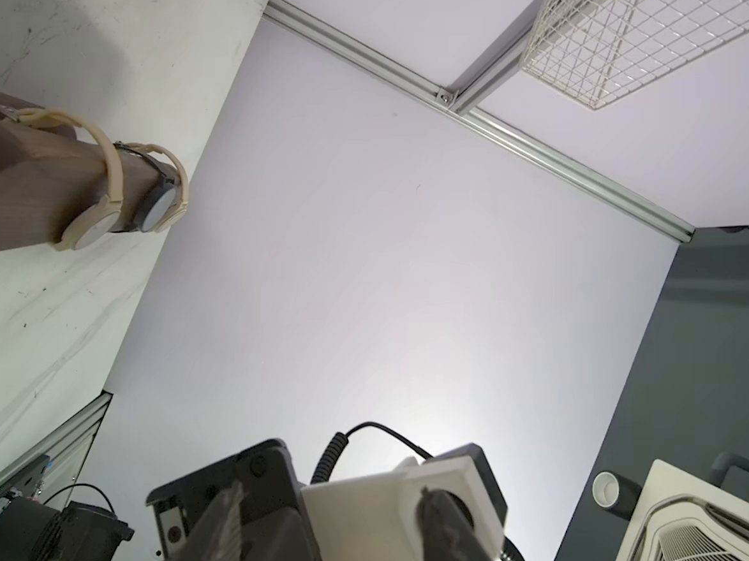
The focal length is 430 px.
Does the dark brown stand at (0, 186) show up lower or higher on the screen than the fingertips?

In the 2D image, the dark brown stand at (0, 186) appears higher than the fingertips.

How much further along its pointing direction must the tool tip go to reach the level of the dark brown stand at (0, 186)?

0.089 metres more.

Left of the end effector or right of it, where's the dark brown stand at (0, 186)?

Easy: left.

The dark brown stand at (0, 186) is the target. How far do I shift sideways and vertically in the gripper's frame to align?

It's 0.121 metres left and 0.044 metres up.

